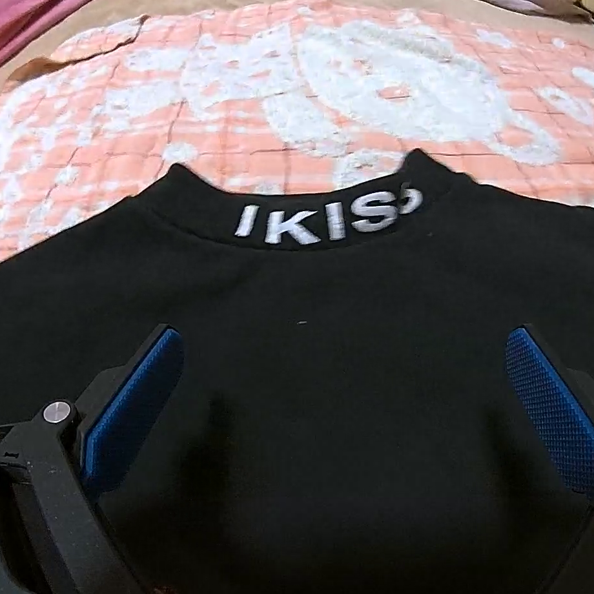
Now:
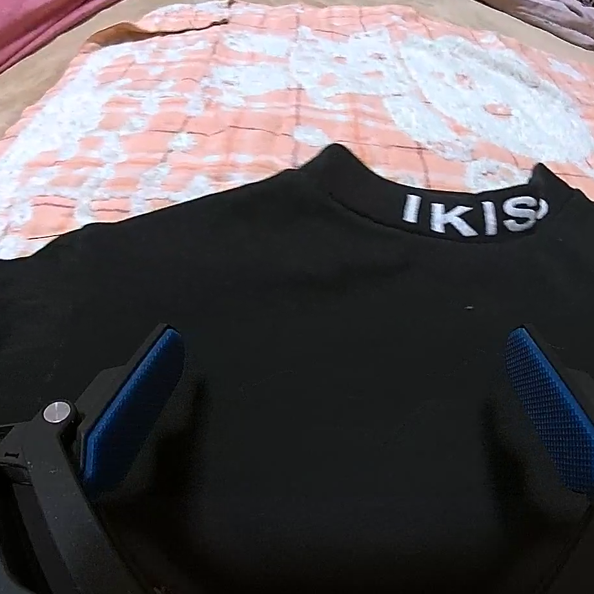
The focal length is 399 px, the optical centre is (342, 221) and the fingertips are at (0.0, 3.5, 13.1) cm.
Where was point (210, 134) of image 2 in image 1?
[92, 164]
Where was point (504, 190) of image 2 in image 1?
[357, 187]
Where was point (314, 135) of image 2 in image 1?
[183, 150]
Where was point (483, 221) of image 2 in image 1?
[326, 226]
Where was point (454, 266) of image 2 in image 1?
[291, 279]
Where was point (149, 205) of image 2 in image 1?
[31, 241]
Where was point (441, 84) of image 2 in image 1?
[334, 74]
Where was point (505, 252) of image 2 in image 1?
[355, 256]
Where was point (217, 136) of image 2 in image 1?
[95, 165]
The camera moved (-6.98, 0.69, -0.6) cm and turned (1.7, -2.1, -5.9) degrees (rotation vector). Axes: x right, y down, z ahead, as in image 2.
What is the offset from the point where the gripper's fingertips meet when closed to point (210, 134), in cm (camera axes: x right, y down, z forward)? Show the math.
Same point in image 1: (92, 164)
Lens distortion: too large to triangulate
Depth ≈ 23.5 cm
Right of the camera ≈ -8.2 cm
Down from the camera ≈ -5.4 cm
Offset = (right, down, depth) - fingertips = (-8.2, -5.4, 23.5) - (0.0, 3.5, 13.1) = (-8.2, -8.9, 10.4) cm
Would closing now pinch that exact spot? no
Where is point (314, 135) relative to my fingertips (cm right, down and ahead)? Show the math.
Same point in image 1: (183, 150)
Lens distortion: too large to triangulate
Depth ≈ 24.5 cm
Right of the camera = (x - centre x) · depth / focal length = (314 - 342) · 24.5 / 399 = -1.7 cm
Down from the camera = (y - centre y) · depth / focal length = (135 - 221) · 24.5 / 399 = -5.3 cm
Offset = (right, down, depth) - fingertips = (-1.7, -5.3, 24.5) - (0.0, 3.5, 13.1) = (-1.7, -8.8, 11.4) cm
Would closing now pinch that exact spot? no
